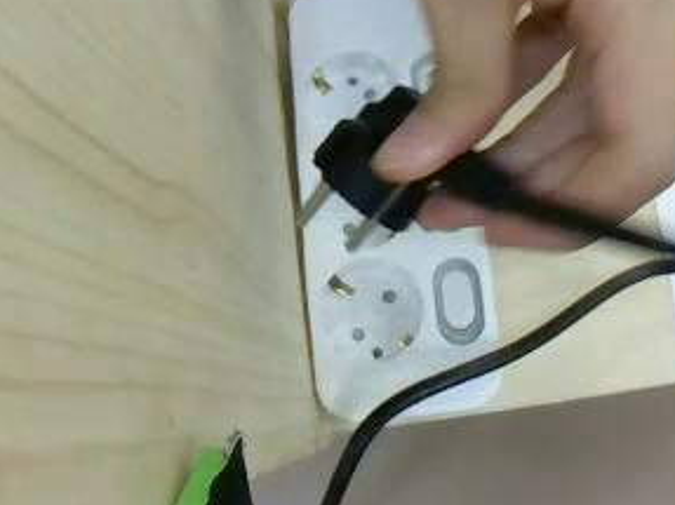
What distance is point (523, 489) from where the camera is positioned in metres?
0.38

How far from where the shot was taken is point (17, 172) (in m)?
0.10

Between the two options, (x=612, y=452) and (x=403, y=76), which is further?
(x=612, y=452)

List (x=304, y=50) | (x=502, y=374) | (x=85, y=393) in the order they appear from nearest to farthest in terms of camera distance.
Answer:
(x=85, y=393)
(x=502, y=374)
(x=304, y=50)

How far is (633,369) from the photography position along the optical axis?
32.9 centimetres

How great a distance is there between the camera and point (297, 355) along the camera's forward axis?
28.9 centimetres

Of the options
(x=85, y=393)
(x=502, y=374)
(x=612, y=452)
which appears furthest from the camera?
(x=612, y=452)

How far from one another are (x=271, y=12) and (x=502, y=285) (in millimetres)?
143

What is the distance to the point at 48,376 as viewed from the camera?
0.10m

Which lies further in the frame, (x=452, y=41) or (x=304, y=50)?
(x=304, y=50)

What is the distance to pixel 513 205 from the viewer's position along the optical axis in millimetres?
214

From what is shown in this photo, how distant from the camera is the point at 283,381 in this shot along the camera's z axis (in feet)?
0.85

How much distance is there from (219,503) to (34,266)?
4.7 centimetres

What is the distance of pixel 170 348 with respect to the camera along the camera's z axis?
0.15 m

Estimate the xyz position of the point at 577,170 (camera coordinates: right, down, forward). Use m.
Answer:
(0.060, -0.021, 0.208)

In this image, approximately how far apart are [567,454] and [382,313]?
0.14m

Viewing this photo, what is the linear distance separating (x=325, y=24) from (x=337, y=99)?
0.104 ft

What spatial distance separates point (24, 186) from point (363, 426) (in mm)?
221

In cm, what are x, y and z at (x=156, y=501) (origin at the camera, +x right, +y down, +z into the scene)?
(-2.9, 3.9, 12.8)

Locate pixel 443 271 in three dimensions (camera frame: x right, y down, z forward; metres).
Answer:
(0.038, 0.007, 0.309)

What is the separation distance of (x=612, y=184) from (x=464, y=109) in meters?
0.04

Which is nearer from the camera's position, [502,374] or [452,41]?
[452,41]

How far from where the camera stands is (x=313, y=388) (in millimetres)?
311
